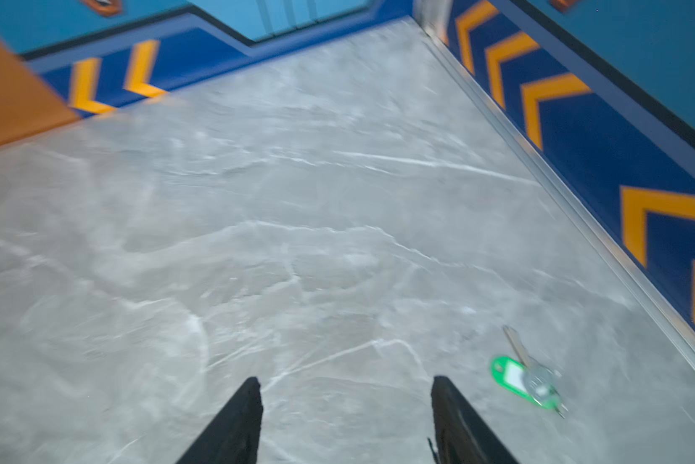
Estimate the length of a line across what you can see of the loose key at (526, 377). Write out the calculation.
Physical size: about 3.2 cm
Endpoints: (513, 392), (540, 363)
Apparent size = sqrt((540 - 513)^2 + (392 - 363)^2) = 40 px
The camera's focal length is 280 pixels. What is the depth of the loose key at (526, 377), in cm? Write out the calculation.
Distance from the camera = focal length * physical size / apparent size = 280 * 3.2 / 40 = 22.4 cm
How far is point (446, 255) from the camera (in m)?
0.272
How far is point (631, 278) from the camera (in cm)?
25.0
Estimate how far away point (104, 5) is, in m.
0.355
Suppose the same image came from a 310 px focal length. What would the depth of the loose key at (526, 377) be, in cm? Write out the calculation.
Distance from the camera = focal length * physical size / apparent size = 310 * 3.2 / 40 = 24.8 cm
